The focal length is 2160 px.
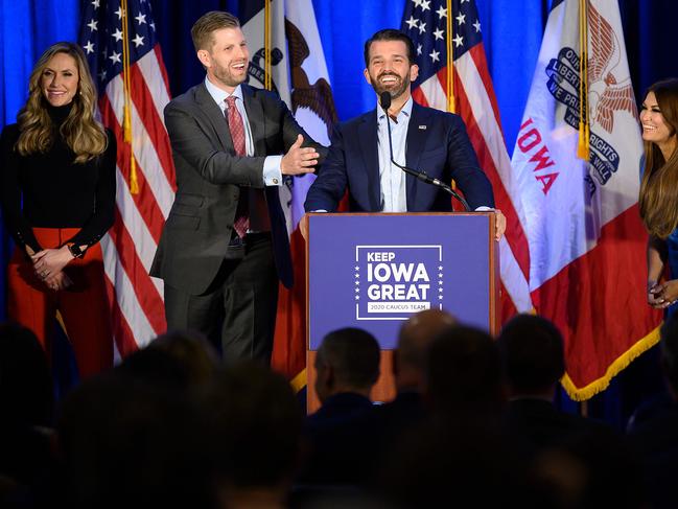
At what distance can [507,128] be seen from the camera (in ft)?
42.8

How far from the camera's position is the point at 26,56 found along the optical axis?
13133 mm

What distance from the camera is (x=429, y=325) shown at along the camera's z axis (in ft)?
19.5

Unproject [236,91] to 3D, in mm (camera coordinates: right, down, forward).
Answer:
(-479, -763, 10109)

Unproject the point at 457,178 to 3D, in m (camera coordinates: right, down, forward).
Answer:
(0.53, -0.34, 9.76)

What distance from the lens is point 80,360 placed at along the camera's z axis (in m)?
10.7

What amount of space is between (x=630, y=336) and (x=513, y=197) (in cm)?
105

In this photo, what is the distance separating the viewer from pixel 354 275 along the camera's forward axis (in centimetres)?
846

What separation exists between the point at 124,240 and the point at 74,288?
7.28 ft

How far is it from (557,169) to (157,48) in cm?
246

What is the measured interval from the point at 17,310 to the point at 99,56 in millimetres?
2487

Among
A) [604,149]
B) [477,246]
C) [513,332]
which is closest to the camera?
[513,332]

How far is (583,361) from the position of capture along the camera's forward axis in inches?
493

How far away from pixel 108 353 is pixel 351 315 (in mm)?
2612

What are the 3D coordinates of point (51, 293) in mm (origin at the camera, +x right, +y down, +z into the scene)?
(-1435, 193, 10789)

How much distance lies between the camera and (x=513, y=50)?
12.8 meters

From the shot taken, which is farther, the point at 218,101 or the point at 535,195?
the point at 535,195

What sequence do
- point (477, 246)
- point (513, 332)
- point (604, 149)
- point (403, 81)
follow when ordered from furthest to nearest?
point (604, 149), point (403, 81), point (477, 246), point (513, 332)

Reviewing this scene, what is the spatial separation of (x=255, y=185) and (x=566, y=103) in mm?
3527

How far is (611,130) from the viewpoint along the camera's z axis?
12.3 meters

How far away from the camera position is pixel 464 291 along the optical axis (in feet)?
27.6

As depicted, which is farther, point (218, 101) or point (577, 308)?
point (577, 308)

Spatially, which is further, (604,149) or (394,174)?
(604,149)
